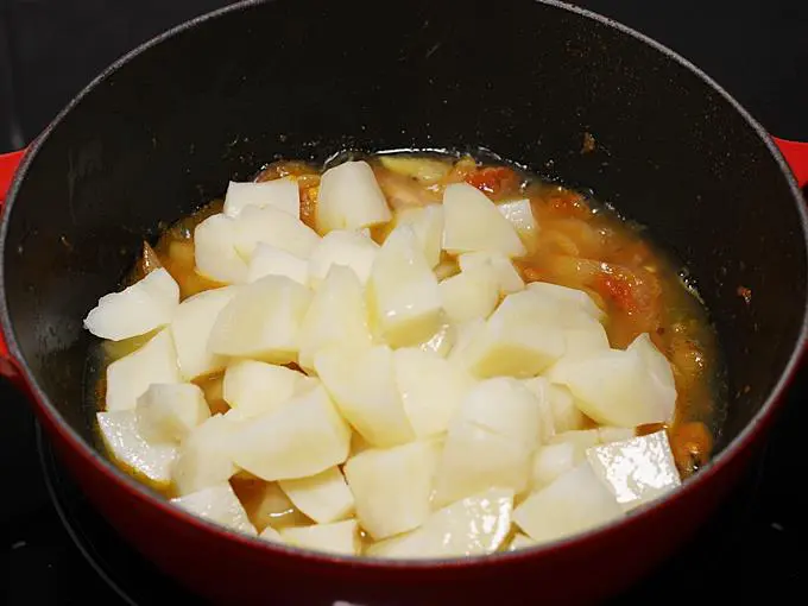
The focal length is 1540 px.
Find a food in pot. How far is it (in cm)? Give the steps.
Position in the image: (408, 363)
Edge pixels: (103, 348), (717, 367)
Size in pixels = sqrt((717 - 103)^2 + (367 - 348)^2) = 614 px
Actual size ≈ 19.1 cm
Distance from the camera = focal length * actual size / size in pixels = 1540 * 19.1 / 614 = 47.9 cm
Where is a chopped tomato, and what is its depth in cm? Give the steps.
Position in the image: (493, 180)
Edge pixels: (466, 178), (518, 181)
Size in pixels = sqrt((518 - 466)^2 + (181 - 178)^2) = 52 px
Actual size ≈ 2.0 cm
Distance from the camera = focal length * actual size / size in pixels = 1540 * 2.0 / 52 = 59.2 cm
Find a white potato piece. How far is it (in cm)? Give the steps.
Position in the image: (456, 529)
Edge pixels: (368, 554), (512, 510)
Size in pixels = sqrt((512 - 368)^2 + (554 - 510)^2) = 151 px
Actual size ≈ 4.2 cm
Distance from the camera = focal length * actual size / size in pixels = 1540 * 4.2 / 151 = 42.8 cm
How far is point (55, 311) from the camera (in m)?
0.501
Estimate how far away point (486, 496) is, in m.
0.437
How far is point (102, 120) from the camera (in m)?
0.512
